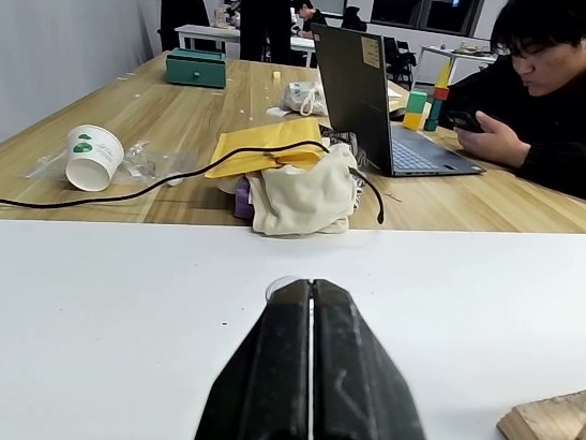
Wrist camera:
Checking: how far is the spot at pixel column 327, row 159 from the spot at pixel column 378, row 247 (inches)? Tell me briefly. About 5.0 in, straight-line.
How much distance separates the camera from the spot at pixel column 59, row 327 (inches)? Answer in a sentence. Its depth is about 10.3 in.
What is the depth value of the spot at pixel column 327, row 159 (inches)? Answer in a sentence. The spot at pixel column 327, row 159 sits about 15.7 in away.
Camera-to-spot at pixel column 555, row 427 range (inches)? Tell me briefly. About 7.7 in.
